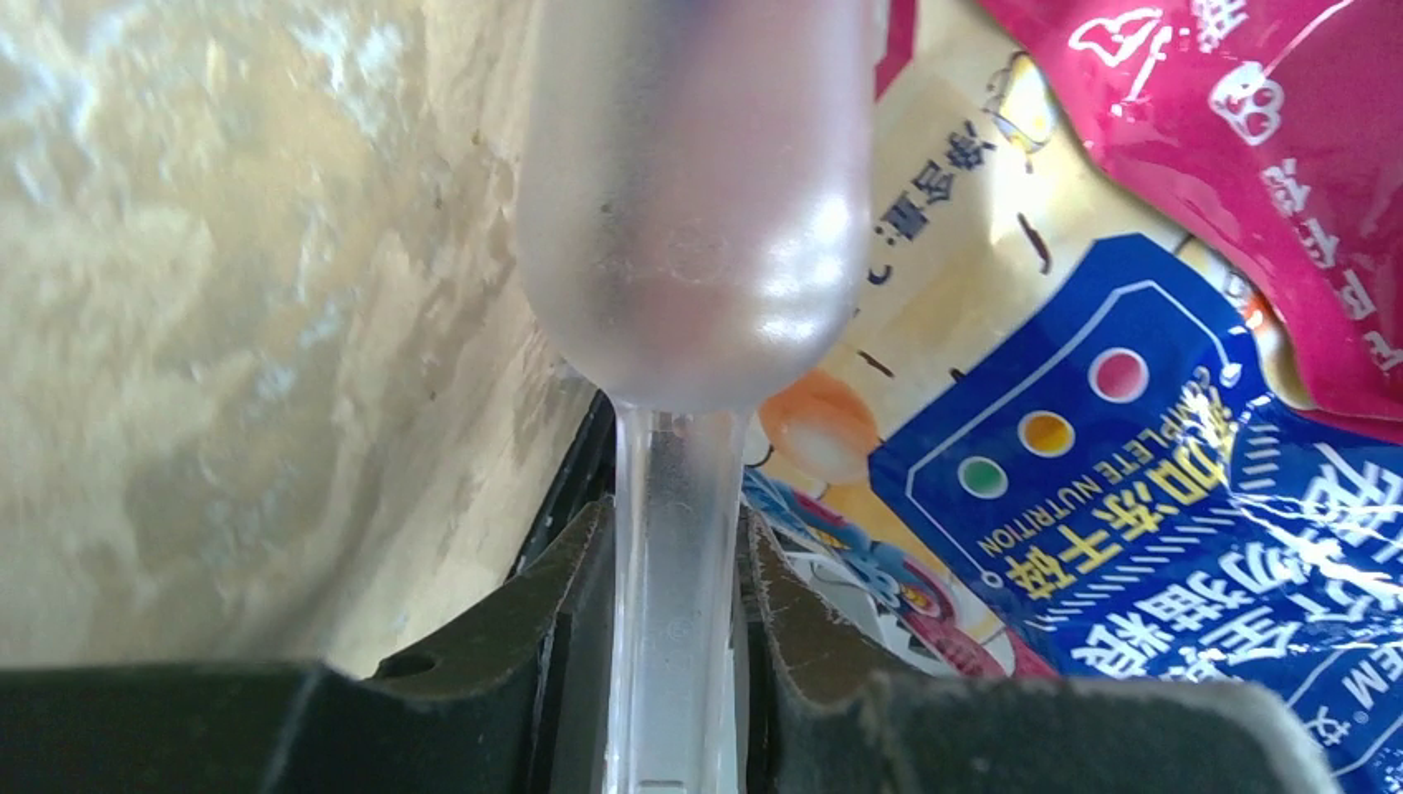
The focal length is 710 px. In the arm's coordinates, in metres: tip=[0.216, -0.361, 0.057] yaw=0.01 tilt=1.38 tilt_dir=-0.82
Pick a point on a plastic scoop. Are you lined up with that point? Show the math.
Plastic scoop: pixel (694, 227)
Going straight down, the gripper lands at: (424, 446)
Error right in the image ≈ 0.051 m
Error up in the image ≈ 0.049 m
Image right, in the arm's axes = (cos(yaw), sin(yaw)) = (cos(0.01), sin(0.01)) = (1.000, 0.010)
Image up, in the arm's axes = (-sin(yaw), cos(yaw)) = (-0.010, 1.000)
Move = error right × image right + error up × image up = 0.051 × (1.000, 0.010) + 0.049 × (-0.010, 1.000) = (0.051, 0.050) m
Goal = tip + move = (0.216, -0.361) + (0.051, 0.050) = (0.267, -0.311) m
Distance to move = √(0.051² + 0.050²) = 0.071 m
Lined up (within 0.02 m)? 0.071 ≥ 0.02, so no
